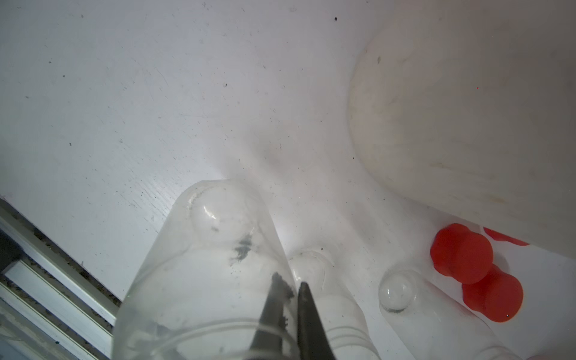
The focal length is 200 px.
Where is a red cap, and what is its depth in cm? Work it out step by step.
Pixel: (460, 250)
Edges: (451, 276), (471, 231)
Size in pixels = √((471 − 451)² + (276 − 231)²) = 49 px
Real size ≈ 6.0 cm
Distance = focal length × real size ÷ size in pixels = 200 × 6.0 ÷ 49 = 24.5 cm
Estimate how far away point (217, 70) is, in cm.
22.1
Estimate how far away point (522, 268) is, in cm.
31.5
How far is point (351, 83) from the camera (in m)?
0.239
